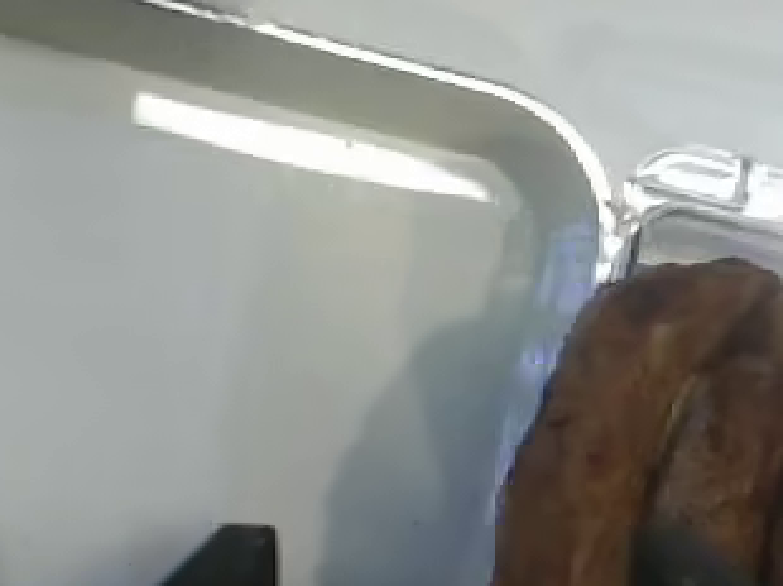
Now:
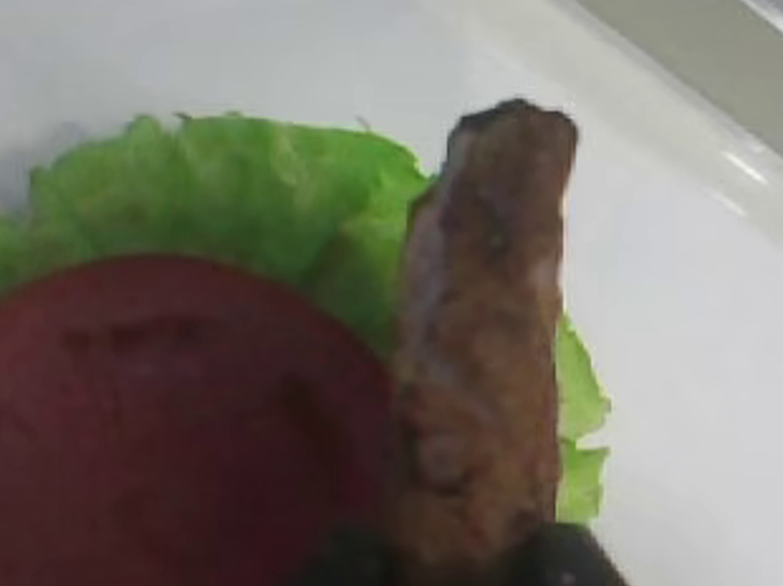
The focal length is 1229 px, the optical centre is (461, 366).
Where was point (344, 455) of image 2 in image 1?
out of view
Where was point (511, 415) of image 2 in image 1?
out of view
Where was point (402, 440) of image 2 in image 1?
out of view
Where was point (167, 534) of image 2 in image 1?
out of view
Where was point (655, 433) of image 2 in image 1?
out of view
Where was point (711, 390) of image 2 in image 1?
out of view
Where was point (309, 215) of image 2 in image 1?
out of view
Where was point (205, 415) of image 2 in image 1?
out of view
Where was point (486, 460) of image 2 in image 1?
out of view
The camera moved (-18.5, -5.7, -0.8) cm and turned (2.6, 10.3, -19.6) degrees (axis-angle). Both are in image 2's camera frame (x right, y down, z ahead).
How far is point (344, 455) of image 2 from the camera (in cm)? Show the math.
Match in image 1: out of view, so can't triangulate
Depth by eye ≈ 19.3 cm
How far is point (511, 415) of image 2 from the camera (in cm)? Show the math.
Match in image 1: out of view, so can't triangulate
Depth by eye ≈ 11.2 cm
